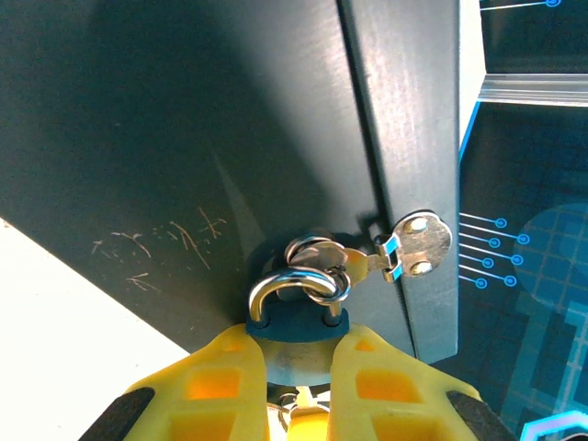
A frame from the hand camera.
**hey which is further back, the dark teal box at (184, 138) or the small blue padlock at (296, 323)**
small blue padlock

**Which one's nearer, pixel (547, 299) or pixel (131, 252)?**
pixel (131, 252)

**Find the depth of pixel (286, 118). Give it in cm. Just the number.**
5.5

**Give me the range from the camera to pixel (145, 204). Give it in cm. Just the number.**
6.4

